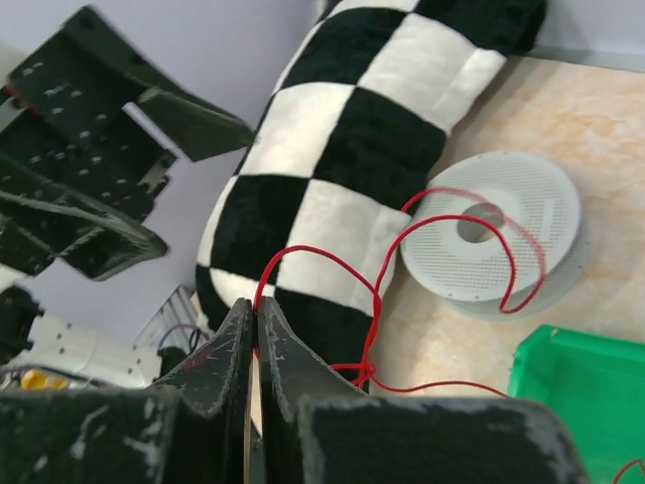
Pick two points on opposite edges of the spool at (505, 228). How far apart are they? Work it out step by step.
Real size: about 20.4 cm
Opposite edges: (464, 312), (542, 157)
Apparent size = sqrt((542 - 464)^2 + (312 - 157)^2) = 174 px
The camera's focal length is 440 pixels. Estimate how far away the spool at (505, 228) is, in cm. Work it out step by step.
Depth = focal length * real size / apparent size = 440 * 20.4 / 174 = 51.6 cm
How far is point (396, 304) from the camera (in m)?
0.62
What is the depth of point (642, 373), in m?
0.40
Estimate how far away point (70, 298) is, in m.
0.90
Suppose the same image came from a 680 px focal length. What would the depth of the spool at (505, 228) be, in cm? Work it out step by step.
Depth = focal length * real size / apparent size = 680 * 20.4 / 174 = 79.7 cm
